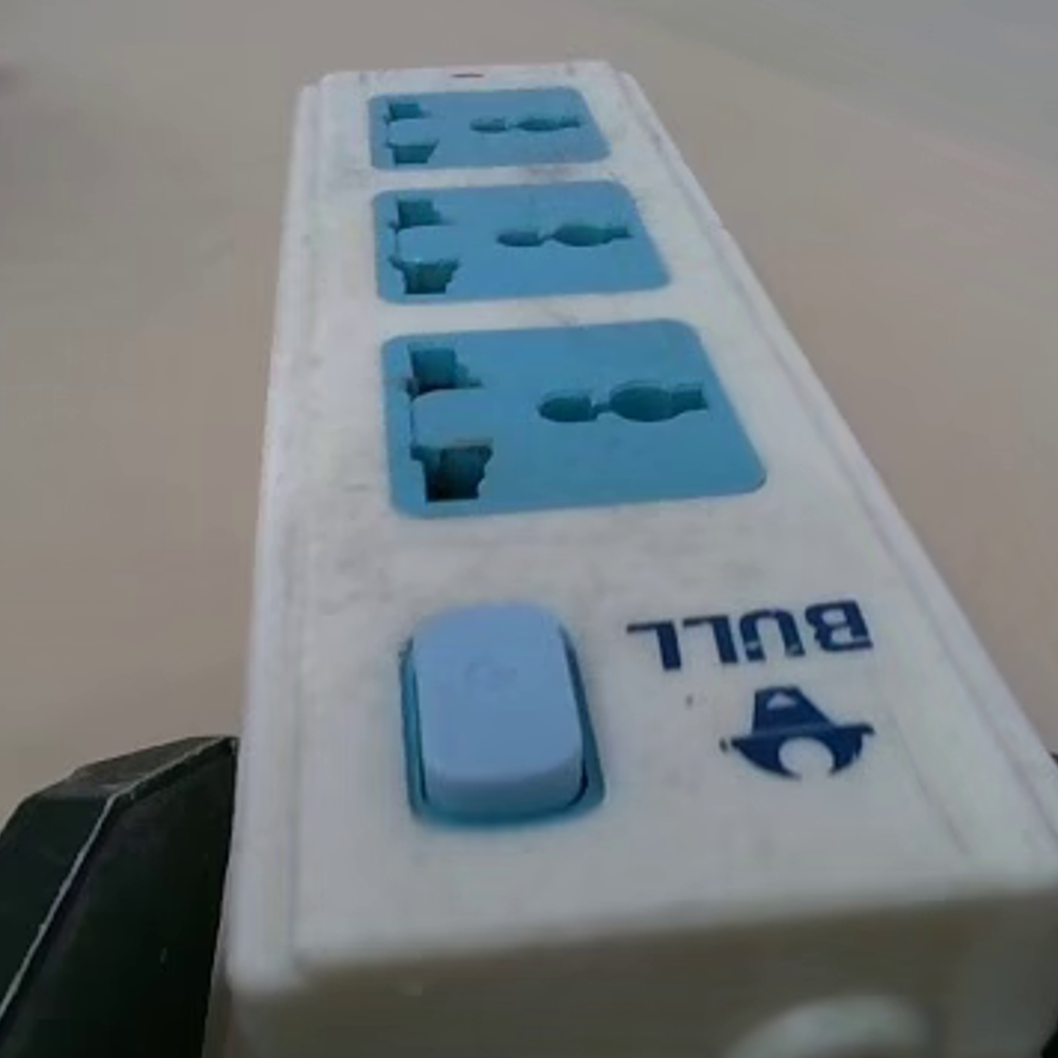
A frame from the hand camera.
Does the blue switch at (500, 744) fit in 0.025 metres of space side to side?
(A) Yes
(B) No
A
